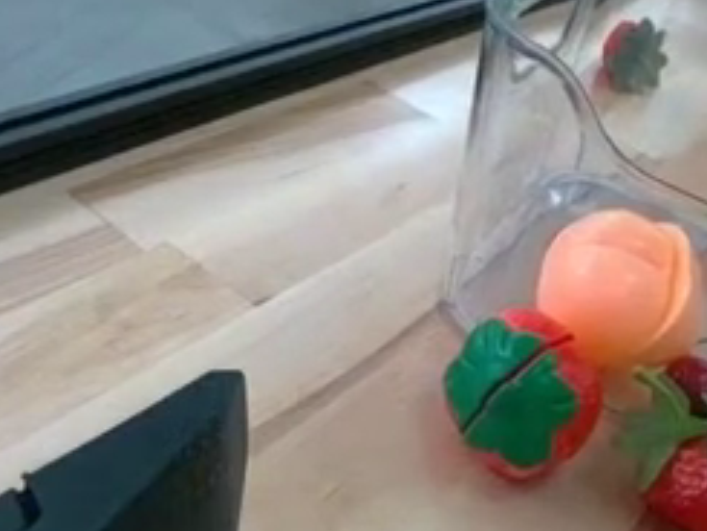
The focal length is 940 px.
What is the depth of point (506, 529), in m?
0.277
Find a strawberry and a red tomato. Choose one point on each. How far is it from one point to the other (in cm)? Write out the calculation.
Strawberry: at (691, 486), depth ≈ 27.4 cm
Red tomato: at (517, 393), depth ≈ 26.4 cm
Gap in the image plane ≈ 6.0 cm
Depth gap = 27.4 - 26.4 = 1.0 cm
Distance = sqrt(gap in the image plane^2 + depth gap^2) = sqrt(6.0^2 + 1.0^2) = 6.1 cm
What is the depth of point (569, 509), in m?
0.287
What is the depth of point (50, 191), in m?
0.378
